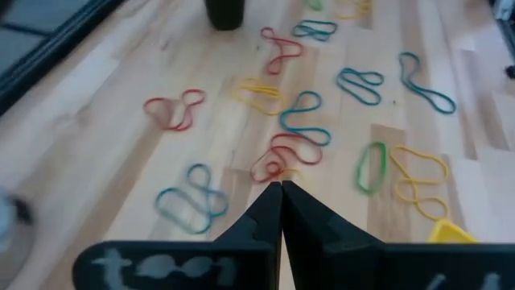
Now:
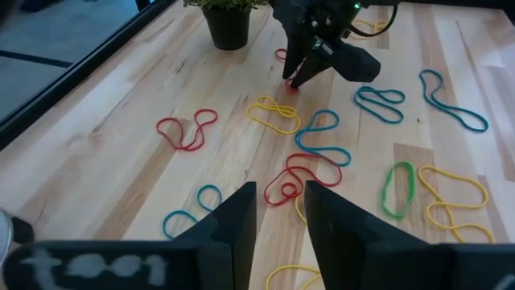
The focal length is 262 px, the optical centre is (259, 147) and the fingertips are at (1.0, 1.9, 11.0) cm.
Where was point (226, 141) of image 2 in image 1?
[214, 121]
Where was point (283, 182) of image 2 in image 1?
[268, 160]
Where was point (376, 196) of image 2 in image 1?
[352, 173]
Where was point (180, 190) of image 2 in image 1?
[171, 169]
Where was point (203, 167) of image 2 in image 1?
[192, 147]
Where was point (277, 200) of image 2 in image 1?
[262, 178]
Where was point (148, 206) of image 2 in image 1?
[140, 185]
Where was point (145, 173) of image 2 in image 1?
[135, 153]
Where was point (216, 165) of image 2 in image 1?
[205, 145]
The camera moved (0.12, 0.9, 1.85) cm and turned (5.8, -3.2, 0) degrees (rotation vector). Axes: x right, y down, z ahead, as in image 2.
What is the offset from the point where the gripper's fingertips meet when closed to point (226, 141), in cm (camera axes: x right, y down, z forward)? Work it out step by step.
In image 1: (214, 121)
Lens distortion: small
With the camera's turn undone = (214, 121) rotated by (-5.8, 3.2, 0) degrees = (229, 148)
Parallax in y = 148 - 141 = 7 px, too small to triangulate
Depth by eye ≈ 33.9 cm
Right of the camera = (x - centre x) · depth / focal length = (226 - 259) · 33.9 / 262 = -4.3 cm
Down from the camera = (y - centre y) · depth / focal length = (141 - 147) · 33.9 / 262 = -0.8 cm
From the fingertips = (right, down, depth) - fingertips = (-4.3, -0.8, 33.9) - (1.0, 1.9, 11.0) = (-5.3, -2.7, 22.9) cm
Between the fingers? no
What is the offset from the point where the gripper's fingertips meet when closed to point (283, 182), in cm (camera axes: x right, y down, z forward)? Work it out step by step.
In image 1: (268, 160)
Lens distortion: small
With the camera's turn undone = (268, 160) rotated by (-5.8, 3.2, 0) degrees = (283, 187)
Parallax in y = 187 - 182 = 5 px, too small to triangulate
Depth by eye ≈ 29.8 cm
Right of the camera = (x - centre x) · depth / focal length = (283 - 259) · 29.8 / 262 = 2.7 cm
Down from the camera = (y - centre y) · depth / focal length = (182 - 147) · 29.8 / 262 = 4.0 cm
From the fingertips = (right, down, depth) - fingertips = (2.7, 4.0, 29.8) - (1.0, 1.9, 11.0) = (1.7, 2.1, 18.8) cm
Between the fingers? no
